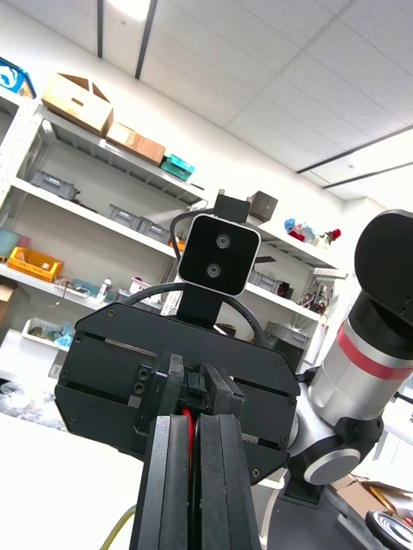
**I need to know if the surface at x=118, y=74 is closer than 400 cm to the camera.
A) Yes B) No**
A)

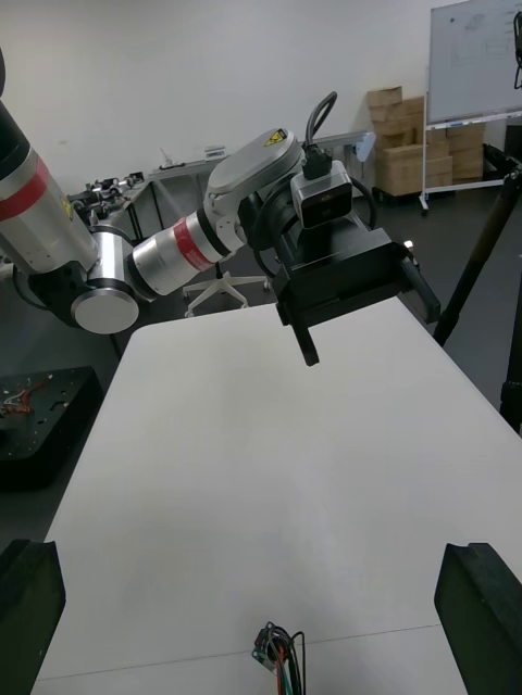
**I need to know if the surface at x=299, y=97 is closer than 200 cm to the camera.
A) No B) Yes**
A)

